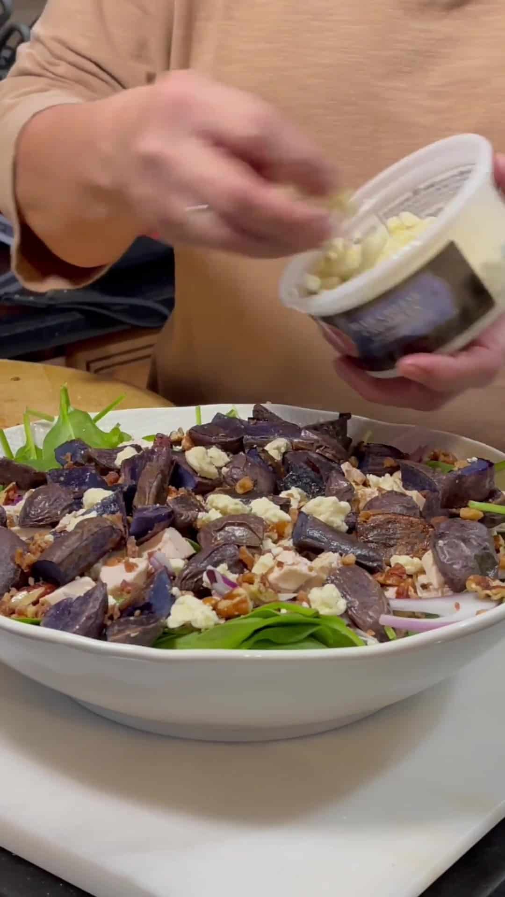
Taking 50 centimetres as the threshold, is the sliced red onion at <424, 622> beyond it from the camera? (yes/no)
yes
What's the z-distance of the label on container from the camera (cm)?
80.9
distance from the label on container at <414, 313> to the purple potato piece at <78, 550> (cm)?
23.1
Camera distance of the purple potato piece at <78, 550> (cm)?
80.3
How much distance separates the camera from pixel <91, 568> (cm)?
81.7
